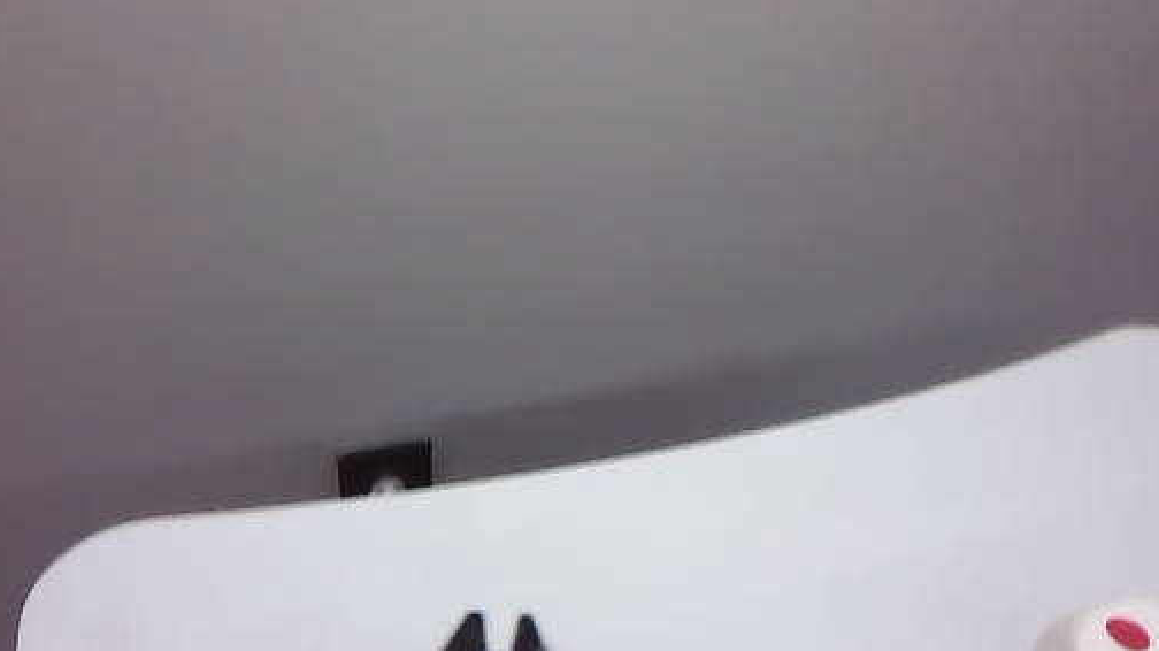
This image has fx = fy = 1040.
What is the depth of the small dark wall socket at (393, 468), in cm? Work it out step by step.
Physical size ≈ 8.3 cm
Edges: (339, 476), (430, 463)
Apparent size = √((430 - 339)² + (476 - 463)²) = 92 px
Depth = focal length × physical size / apparent size = 1040 × 8.3 / 92 = 93.8 cm
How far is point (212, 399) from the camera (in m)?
0.873
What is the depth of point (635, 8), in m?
0.804
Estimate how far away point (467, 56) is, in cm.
78.2
